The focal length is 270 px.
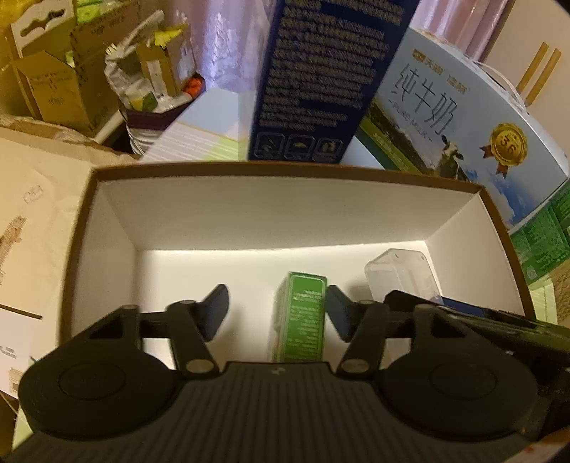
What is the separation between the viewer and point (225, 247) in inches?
8.79

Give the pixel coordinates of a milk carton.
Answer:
(452, 107)

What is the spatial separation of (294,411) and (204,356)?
0.03 meters

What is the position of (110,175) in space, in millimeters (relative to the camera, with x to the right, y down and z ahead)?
(-109, -41, 135)

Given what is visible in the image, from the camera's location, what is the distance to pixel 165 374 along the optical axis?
56 millimetres

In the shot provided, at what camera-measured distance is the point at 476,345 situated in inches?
2.41

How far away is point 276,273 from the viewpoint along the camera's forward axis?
224 millimetres

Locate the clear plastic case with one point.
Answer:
[401,274]

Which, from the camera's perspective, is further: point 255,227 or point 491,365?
point 255,227

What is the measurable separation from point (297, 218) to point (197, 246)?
8.8 centimetres

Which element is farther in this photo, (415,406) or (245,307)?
(245,307)

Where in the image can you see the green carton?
(301, 317)

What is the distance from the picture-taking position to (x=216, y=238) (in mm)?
209

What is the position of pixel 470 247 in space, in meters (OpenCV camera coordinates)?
(0.175, 0.007, 0.206)

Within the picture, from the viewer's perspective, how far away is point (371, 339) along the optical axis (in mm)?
76

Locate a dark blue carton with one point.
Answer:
(321, 78)

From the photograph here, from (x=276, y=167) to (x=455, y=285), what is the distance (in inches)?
8.21

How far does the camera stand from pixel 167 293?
0.20m

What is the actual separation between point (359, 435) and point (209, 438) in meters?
0.03

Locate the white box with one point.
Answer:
[271, 210]

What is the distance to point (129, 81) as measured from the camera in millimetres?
532
